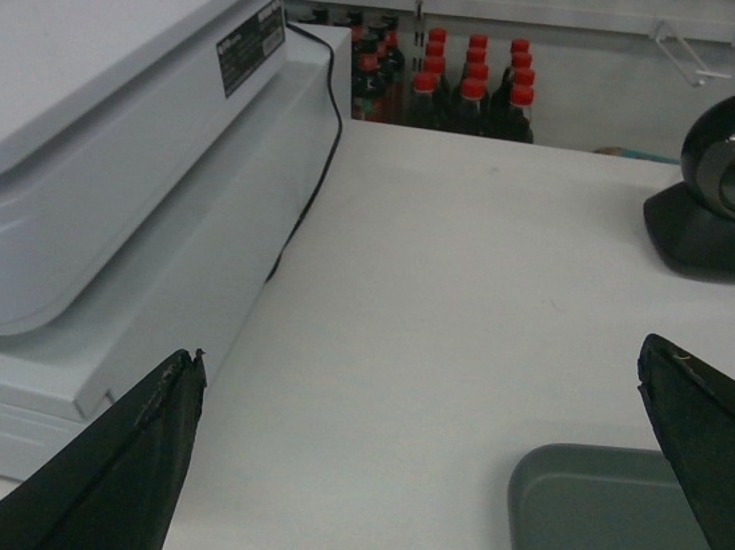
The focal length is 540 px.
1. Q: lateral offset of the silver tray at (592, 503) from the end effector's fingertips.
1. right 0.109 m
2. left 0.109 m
1
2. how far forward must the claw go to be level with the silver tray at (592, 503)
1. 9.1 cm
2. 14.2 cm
1
